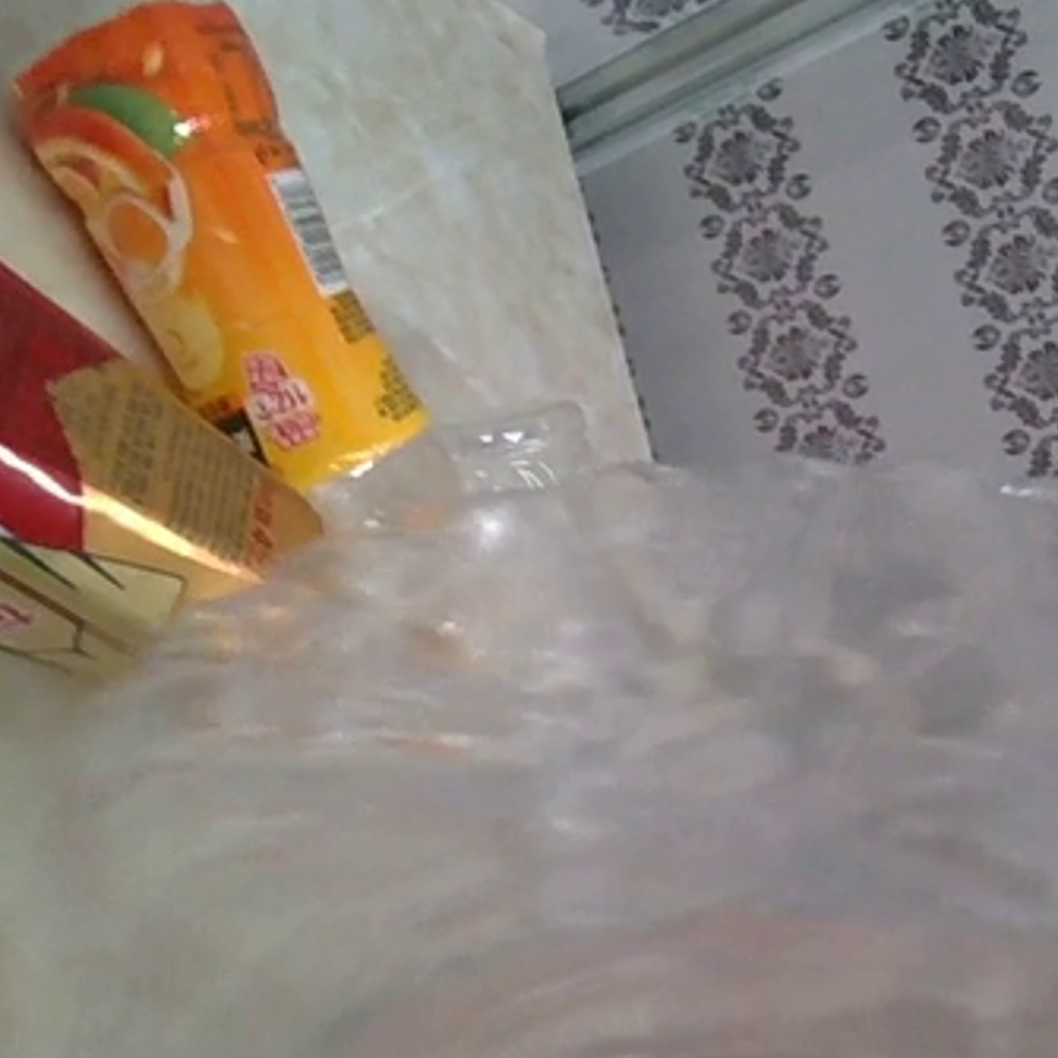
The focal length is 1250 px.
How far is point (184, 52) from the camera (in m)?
0.310
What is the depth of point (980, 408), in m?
0.677
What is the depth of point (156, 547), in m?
0.261
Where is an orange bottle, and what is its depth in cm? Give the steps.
Location: (146, 112)
Endpoints: (126, 295), (318, 198)
Apparent size = √((318 − 126)² + (295 − 198)²) = 215 px
True size ≈ 5.8 cm
Distance from the camera = focal length × true size / apparent size = 1250 × 5.8 / 215 = 33.7 cm
